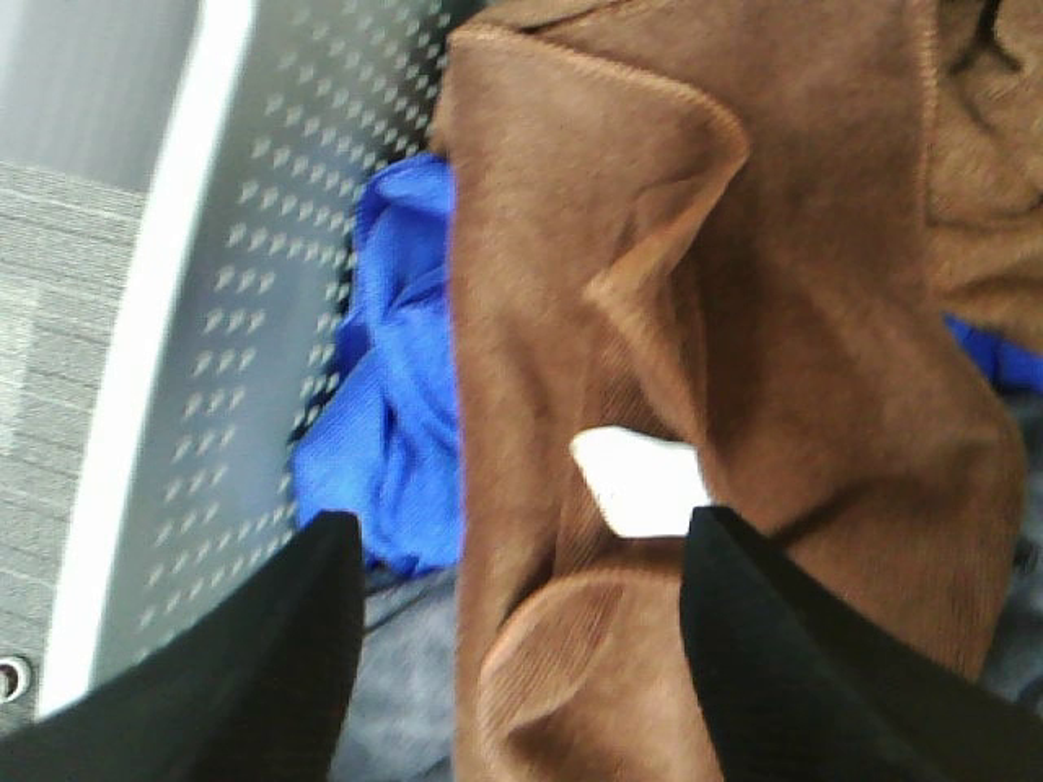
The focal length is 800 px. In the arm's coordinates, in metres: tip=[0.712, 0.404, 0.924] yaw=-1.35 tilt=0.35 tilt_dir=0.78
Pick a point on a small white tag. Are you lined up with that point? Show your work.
Small white tag: pixel (639, 479)
Spot straight below the gripper: (571, 467)
Error right in the picture ≈ 0.016 m
Error up in the picture ≈ -0.001 m
Picture right, in the arm's axes = (cos(yaw), sin(yaw)) = (cos(-1.35), sin(-1.35)) = (0.219, -0.976)
Picture up, in the arm's axes = (-sin(yaw), cos(yaw)) = (0.976, 0.219)
Move = error right * picture right + error up * picture up = 0.016 * (0.219, -0.976) + (-0.001) * (0.976, 0.219) = (0.003, -0.016) m
Goal = tip + move = (0.712, 0.404) + (0.003, -0.016) = (0.715, 0.388) m
Distance to move = sqrt(0.003^2 + (-0.016)^2) = 0.016 m
Lined up (within 0.02 m)? 0.016 < 0.02, so yes
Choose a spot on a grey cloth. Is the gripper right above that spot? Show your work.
Grey cloth: pixel (409, 686)
Spot straight below the gripper: (571, 467)
Error right in the picture ≈ -0.051 m
Error up in the picture ≈ -0.075 m
Picture right, in the arm's axes = (cos(yaw), sin(yaw)) = (cos(-1.35), sin(-1.35)) = (0.219, -0.976)
Picture up, in the arm's axes = (-sin(yaw), cos(yaw)) = (0.976, 0.219)
Move = error right * picture right + error up * picture up = -0.051 * (0.219, -0.976) + (-0.075) * (0.976, 0.219) = (-0.084, 0.033) m
Goal = tip + move = (0.712, 0.404) + (-0.084, 0.033) = (0.628, 0.437) m
Distance to move = sqrt((-0.084)^2 + 0.033^2) = 0.090 m
Lined up (within 0.02 m)? 0.090 >= 0.02, so no
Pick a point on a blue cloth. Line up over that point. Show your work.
Blue cloth: pixel (391, 406)
Spot straight below the gripper: (571, 467)
Error right in the picture ≈ -0.062 m
Error up in the picture ≈ 0.007 m
Picture right, in the arm's axes = (cos(yaw), sin(yaw)) = (cos(-1.35), sin(-1.35)) = (0.219, -0.976)
Picture up, in the arm's axes = (-sin(yaw), cos(yaw)) = (0.976, 0.219)
Move = error right * picture right + error up * picture up = -0.062 * (0.219, -0.976) + 0.007 * (0.976, 0.219) = (-0.007, 0.062) m
Goal = tip + move = (0.712, 0.404) + (-0.007, 0.062) = (0.705, 0.466) m
Distance to move = sqrt((-0.007)^2 + 0.062^2) = 0.062 m
Already lined up (within 0.02 m)? 0.062 >= 0.02, so no
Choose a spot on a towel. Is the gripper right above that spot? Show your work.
Towel: pixel (654, 277)
Spot straight below the gripper: (571, 467)
Error right in the picture ≈ 0.018 m
Error up in the picture ≈ 0.045 m
Picture right, in the arm's axes = (cos(yaw), sin(yaw)) = (cos(-1.35), sin(-1.35)) = (0.219, -0.976)
Picture up, in the arm's axes = (-sin(yaw), cos(yaw)) = (0.976, 0.219)
Move = error right * picture right + error up * picture up = 0.018 * (0.219, -0.976) + 0.045 * (0.976, 0.219) = (0.048, -0.008) m
Goal = tip + move = (0.712, 0.404) + (0.048, -0.008) = (0.760, 0.396) m
Distance to move = sqrt(0.048^2 + (-0.008)^2) = 0.049 m
Lined up (within 0.02 m)? 0.049 >= 0.02, so no
